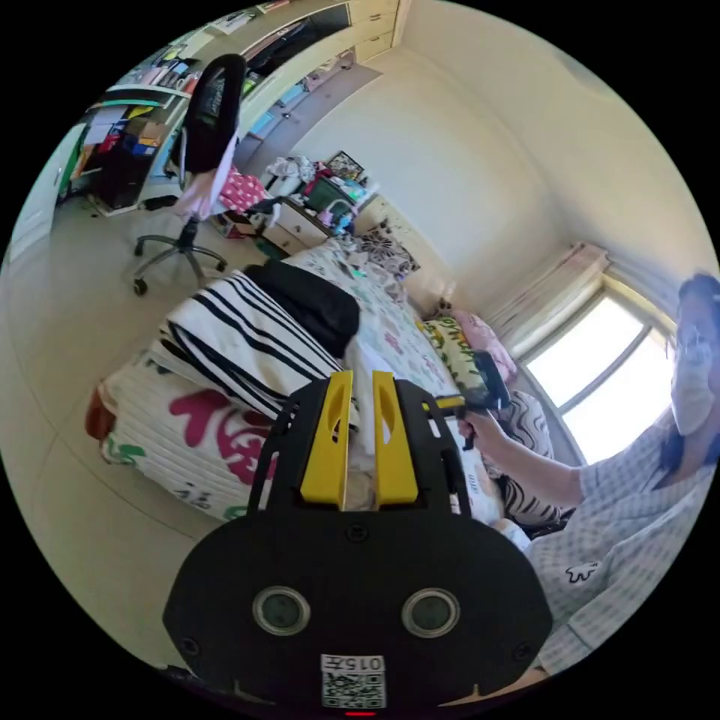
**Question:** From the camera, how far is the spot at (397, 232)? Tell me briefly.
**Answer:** Around 1.82 metres.

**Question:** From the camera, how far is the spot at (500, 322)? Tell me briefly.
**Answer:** Around 1.98 metres.

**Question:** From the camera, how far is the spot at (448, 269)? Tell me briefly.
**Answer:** Around 2.07 metres.

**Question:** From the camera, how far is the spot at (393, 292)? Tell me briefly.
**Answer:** Around 1.61 metres.

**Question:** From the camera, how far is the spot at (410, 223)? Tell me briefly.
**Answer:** Around 1.82 metres.

